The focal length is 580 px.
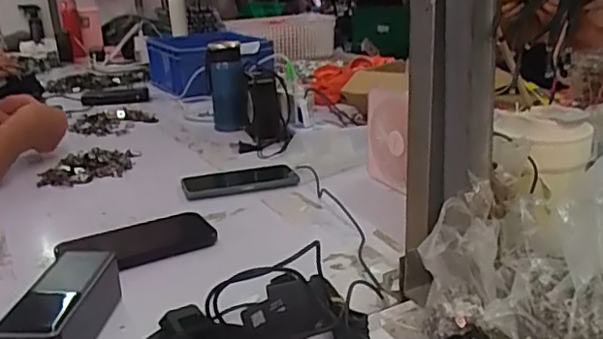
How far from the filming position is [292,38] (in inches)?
79.78

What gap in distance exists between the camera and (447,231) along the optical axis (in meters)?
0.478

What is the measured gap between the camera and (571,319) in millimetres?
402

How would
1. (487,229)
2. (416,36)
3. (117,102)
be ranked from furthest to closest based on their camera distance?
(117,102)
(416,36)
(487,229)

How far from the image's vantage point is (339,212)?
2.437 feet

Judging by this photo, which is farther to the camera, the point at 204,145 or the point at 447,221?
the point at 204,145

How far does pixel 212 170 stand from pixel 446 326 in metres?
0.524

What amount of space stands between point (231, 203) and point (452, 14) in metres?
0.424

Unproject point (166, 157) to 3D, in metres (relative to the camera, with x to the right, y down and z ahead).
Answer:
(-0.242, -0.022, 1.042)

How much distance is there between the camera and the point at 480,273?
460mm

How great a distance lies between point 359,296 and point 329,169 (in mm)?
371

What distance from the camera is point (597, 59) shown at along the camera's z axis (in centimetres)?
90.6

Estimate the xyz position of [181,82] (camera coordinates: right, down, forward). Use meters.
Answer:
(-0.320, -0.232, 1.560)

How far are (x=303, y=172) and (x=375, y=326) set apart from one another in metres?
0.415

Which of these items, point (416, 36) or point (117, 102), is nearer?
point (416, 36)

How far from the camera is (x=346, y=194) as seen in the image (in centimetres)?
92.7

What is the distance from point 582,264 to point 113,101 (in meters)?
1.334

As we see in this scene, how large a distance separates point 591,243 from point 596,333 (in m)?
0.072

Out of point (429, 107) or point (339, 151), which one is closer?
point (429, 107)

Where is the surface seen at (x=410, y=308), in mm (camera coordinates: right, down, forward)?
(99, 126, 528)

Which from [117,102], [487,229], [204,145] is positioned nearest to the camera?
[487,229]

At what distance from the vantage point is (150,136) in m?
1.196

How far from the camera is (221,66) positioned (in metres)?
1.162
